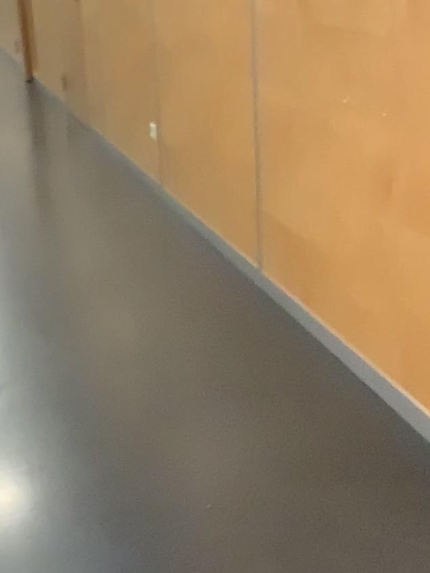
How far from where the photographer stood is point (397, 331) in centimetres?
312

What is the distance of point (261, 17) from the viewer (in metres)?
3.82

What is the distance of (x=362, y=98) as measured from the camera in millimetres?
3128

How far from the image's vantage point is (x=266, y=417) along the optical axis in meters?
3.25

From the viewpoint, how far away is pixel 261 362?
367cm

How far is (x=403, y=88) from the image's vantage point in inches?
113

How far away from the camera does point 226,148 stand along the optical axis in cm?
443

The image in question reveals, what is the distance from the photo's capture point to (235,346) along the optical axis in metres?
3.80

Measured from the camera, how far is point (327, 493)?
2801 mm
